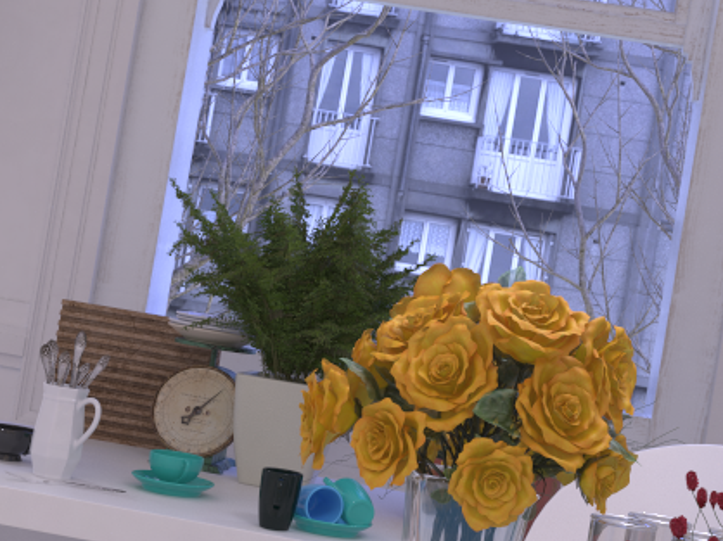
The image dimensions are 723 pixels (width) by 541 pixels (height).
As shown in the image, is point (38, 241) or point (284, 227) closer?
point (284, 227)

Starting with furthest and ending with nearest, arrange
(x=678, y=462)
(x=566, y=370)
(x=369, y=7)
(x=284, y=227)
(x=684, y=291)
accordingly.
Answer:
(x=369, y=7), (x=684, y=291), (x=284, y=227), (x=678, y=462), (x=566, y=370)

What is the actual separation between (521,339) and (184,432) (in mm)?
1633

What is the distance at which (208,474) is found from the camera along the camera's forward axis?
8.17 ft

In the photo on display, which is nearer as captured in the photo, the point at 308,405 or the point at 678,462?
the point at 308,405

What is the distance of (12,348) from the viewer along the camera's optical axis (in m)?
3.04

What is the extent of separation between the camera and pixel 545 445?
3.30 ft

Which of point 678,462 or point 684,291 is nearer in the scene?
point 678,462

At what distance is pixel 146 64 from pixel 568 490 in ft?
5.32

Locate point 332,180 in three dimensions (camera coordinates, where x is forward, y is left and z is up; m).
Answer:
(6.39, 0.12, 0.37)

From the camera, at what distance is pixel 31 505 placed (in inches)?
79.1

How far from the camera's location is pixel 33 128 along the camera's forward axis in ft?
10.1

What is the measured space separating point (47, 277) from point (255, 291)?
0.78 m

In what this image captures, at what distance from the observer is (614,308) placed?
6.25 m

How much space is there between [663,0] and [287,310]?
3.86 feet

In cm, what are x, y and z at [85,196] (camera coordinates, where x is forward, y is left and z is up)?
(305, 55, 15)

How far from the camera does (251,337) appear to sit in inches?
96.7

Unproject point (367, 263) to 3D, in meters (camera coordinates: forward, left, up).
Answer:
(2.41, -0.01, 0.01)

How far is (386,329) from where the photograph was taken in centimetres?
109

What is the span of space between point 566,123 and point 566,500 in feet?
15.2

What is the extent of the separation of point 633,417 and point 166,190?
1.03 meters

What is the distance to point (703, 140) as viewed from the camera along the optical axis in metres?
2.98

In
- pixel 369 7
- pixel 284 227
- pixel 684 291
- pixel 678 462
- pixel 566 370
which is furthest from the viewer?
pixel 369 7
